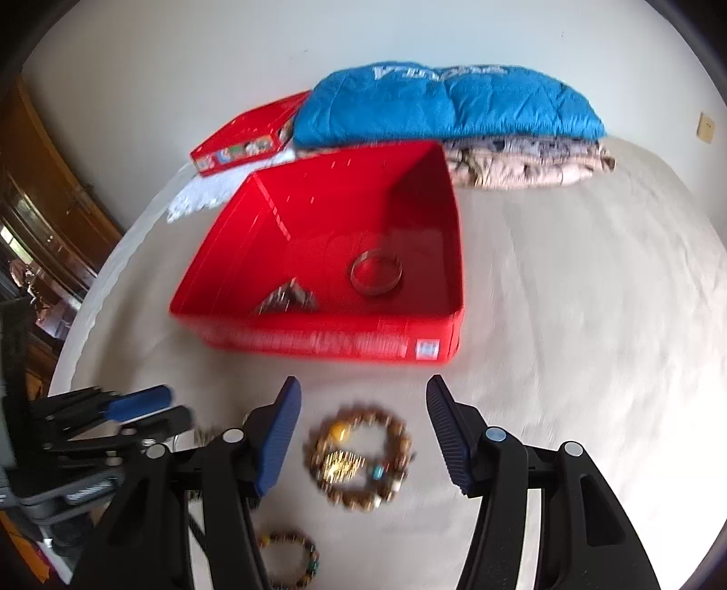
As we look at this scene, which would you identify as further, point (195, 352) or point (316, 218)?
point (316, 218)

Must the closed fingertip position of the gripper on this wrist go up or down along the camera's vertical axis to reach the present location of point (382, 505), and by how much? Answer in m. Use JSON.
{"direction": "down", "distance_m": 0.101}

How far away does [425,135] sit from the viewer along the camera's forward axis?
1.027ft

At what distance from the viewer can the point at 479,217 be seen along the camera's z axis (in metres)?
0.281

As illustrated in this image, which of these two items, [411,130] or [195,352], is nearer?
[195,352]

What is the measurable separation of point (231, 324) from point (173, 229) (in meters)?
0.407

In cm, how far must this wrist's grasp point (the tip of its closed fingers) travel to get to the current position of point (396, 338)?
5.5

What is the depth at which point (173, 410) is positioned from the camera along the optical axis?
138 millimetres

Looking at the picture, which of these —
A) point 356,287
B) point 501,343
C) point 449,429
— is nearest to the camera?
point 449,429

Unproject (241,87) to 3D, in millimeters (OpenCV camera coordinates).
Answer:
(-322, -586, 510)

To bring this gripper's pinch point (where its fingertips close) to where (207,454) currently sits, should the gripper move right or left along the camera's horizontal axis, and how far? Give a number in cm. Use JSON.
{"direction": "left", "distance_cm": 4.6}

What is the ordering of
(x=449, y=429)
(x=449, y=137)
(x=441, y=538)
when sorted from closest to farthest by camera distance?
(x=449, y=429)
(x=441, y=538)
(x=449, y=137)

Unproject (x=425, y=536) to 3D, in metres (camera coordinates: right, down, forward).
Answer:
(0.042, 0.156, 0.141)

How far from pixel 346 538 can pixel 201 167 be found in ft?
2.190

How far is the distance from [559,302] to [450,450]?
205 millimetres

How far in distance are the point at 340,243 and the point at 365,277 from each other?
60 mm

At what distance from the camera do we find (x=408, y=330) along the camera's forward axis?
0.541 ft

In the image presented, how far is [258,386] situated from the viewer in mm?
231

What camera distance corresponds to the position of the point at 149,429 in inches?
4.62

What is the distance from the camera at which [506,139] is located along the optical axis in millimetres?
286

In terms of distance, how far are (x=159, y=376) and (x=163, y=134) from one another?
89.5 cm

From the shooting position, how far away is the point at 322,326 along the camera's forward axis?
0.179 metres

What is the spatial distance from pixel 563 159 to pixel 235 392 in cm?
49.2

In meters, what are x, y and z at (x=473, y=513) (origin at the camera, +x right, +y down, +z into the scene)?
(0.076, 0.141, 0.143)

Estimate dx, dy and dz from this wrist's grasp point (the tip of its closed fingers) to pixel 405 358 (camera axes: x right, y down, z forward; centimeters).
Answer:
(3.1, 0.0, 7.5)

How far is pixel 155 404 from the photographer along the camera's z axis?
6.16 inches
